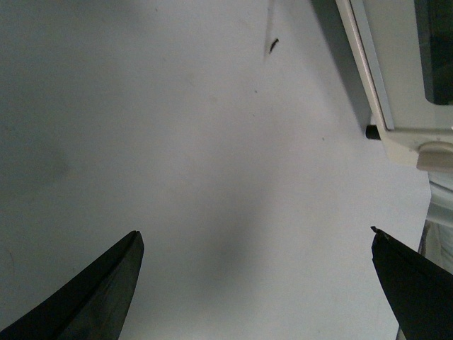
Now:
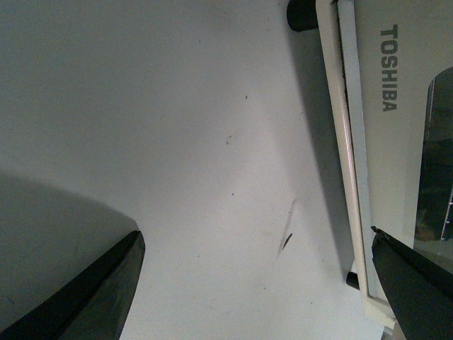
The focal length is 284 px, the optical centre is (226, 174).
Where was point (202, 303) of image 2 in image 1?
[178, 72]
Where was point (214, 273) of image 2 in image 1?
[184, 41]
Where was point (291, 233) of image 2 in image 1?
[276, 38]
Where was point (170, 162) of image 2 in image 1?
out of view
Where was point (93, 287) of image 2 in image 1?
on the gripper
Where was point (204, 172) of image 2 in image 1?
out of view
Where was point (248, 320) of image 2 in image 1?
[244, 121]
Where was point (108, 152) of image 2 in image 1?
out of view
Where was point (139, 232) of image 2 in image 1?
on the gripper
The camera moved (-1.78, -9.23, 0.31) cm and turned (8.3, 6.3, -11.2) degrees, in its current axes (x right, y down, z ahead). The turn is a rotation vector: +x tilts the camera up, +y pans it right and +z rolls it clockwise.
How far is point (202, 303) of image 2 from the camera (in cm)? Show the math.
In image 1: (178, 72)
Lens distortion: small
With the camera's turn undone = (178, 72) rotated by (-8.3, -6.3, 11.2) degrees = (165, 105)
Shift in y = 105 - 303 = -198 px
Pixels from centre = 105 - 174 = -69 px
Depth = (focal length * move down - pixels from centre * move ahead) / shift = (284 * (-9.23) - (-69) * 0.31) / (-198) = (-2621.32 - (-21.39)) / (-198) = -2599.93 / (-198) = 13.1 cm
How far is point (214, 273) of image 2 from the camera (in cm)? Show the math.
In image 1: (184, 41)
Lens distortion: small
With the camera's turn undone = (184, 41) rotated by (-8.3, -6.3, 11.2) degrees = (177, 78)
Shift in y = 78 - 273 = -195 px
Pixels from centre = 78 - 174 = -96 px
Depth = (focal length * move down - pixels from centre * move ahead) / shift = (284 * (-9.23) - (-96) * 0.31) / (-195) = (-2621.32 - (-29.76)) / (-195) = -2591.56 / (-195) = 13.3 cm
